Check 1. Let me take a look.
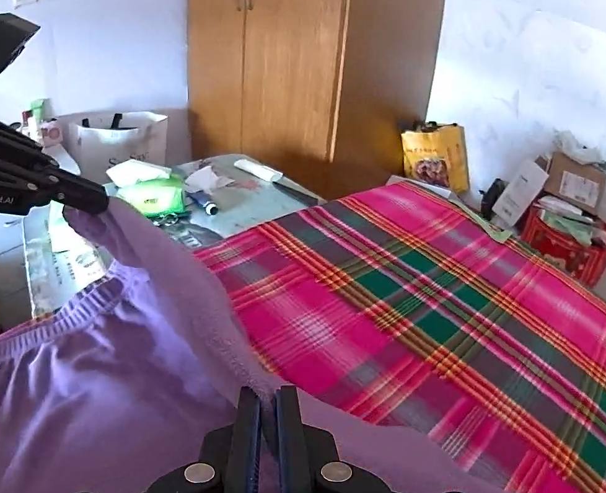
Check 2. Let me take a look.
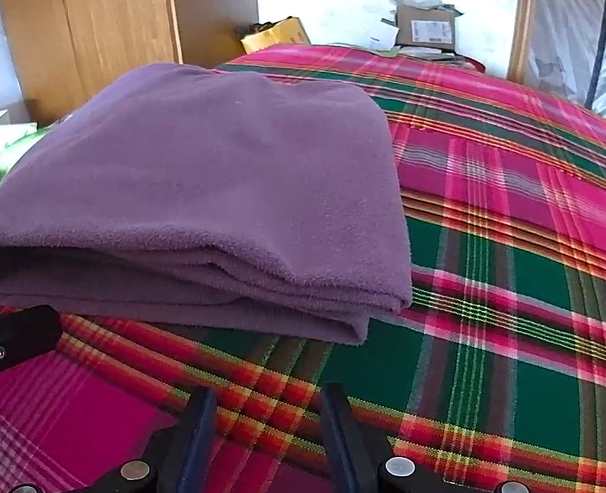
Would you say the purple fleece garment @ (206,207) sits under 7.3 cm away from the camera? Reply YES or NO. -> NO.
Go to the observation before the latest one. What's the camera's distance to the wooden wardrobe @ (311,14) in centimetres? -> 94.7 cm.
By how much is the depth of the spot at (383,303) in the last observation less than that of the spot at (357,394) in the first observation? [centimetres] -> 15.2 cm.
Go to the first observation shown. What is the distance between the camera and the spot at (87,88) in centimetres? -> 122.6 cm.
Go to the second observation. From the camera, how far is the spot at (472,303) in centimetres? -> 16.0 cm.
